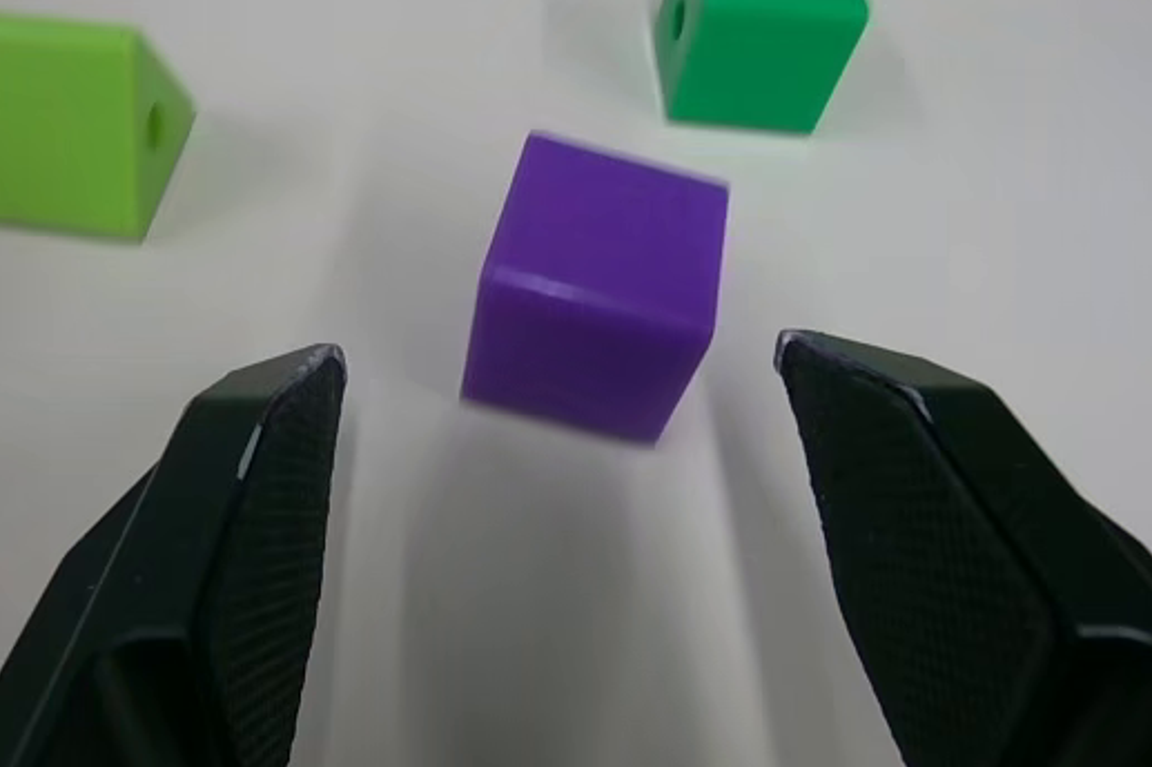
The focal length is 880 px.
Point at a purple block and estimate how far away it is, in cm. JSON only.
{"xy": [598, 286], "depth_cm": 11.1}
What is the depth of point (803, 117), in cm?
17.9
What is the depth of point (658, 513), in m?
0.123
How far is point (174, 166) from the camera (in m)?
0.157
